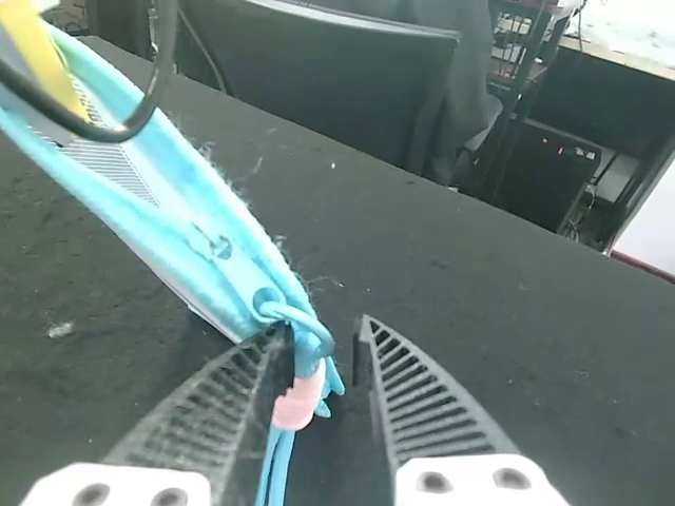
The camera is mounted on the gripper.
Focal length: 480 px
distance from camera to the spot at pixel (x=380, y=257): 37.6 cm.
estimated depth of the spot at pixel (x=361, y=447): 26.1 cm.
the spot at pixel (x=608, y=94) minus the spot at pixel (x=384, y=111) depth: 68.3 cm.
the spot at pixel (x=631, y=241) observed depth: 156.1 cm.
